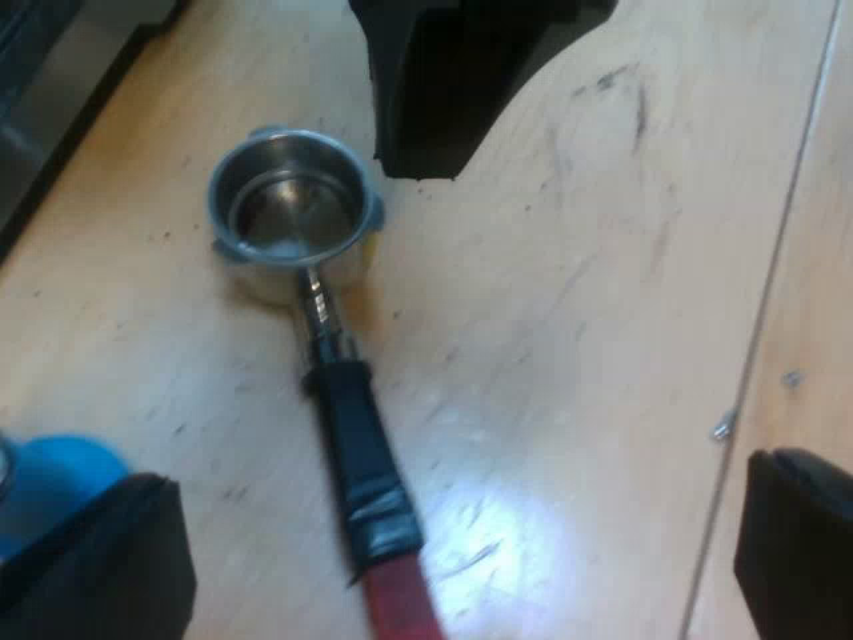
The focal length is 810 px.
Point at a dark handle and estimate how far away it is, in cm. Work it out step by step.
Location: (380, 520)
Opposite edges: (331, 364), (390, 556)
Size in the image = √((390 − 331)² + (556 − 364)²) = 201 px
Actual size ≈ 6.8 cm
Depth = focal length × actual size ÷ size in the image = 810 × 6.8 ÷ 201 = 27.4 cm
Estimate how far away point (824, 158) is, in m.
0.358
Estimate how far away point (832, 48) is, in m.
0.382
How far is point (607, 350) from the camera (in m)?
0.318
